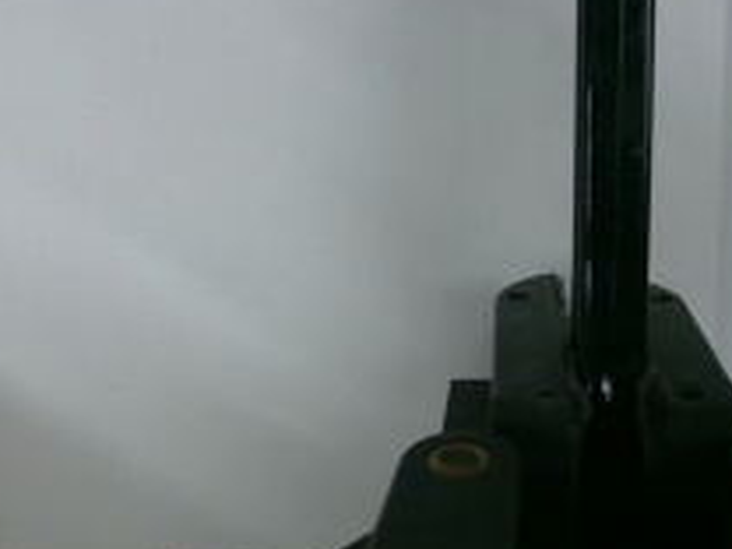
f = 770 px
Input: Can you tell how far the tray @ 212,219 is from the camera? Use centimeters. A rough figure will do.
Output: Somewhere near 12 cm.
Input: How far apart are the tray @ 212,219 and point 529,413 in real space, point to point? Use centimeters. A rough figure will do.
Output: It's about 7 cm.
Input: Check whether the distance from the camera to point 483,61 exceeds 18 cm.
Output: no
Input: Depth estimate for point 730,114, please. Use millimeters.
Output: The depth is 129 mm.
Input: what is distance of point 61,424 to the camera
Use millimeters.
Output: It's 125 mm away.
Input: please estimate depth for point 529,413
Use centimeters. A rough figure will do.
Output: Estimated at 7 cm.
